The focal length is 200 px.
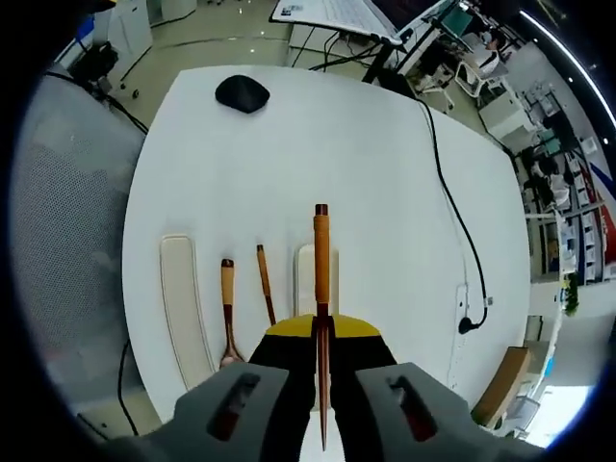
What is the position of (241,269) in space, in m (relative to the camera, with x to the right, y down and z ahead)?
(-0.095, 0.055, 0.238)

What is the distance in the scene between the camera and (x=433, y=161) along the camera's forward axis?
36.9 centimetres

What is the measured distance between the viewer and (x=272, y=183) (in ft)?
0.890

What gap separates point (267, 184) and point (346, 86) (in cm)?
28.2

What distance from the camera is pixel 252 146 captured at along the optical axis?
0.901 feet

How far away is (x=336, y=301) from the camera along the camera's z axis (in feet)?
0.817

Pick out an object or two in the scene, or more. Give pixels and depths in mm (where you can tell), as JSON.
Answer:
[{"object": "wooden spoon", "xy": [228, 308], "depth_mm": 220}, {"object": "white table", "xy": [337, 144], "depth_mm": 311}, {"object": "flat case lid", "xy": [183, 308], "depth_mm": 205}, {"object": "wooden chopstick", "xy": [320, 279]}]

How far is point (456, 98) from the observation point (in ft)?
6.270

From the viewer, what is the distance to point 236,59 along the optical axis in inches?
47.52

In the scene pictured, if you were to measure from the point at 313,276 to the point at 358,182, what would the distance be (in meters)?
0.158

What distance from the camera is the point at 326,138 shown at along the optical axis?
309 millimetres

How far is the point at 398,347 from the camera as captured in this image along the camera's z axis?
268mm

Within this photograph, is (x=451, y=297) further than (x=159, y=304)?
Yes

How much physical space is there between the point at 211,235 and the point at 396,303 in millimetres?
283

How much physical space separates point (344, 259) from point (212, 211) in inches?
7.45

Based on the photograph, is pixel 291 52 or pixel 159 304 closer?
pixel 159 304

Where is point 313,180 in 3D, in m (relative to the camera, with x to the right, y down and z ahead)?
(-0.005, -0.064, 0.287)
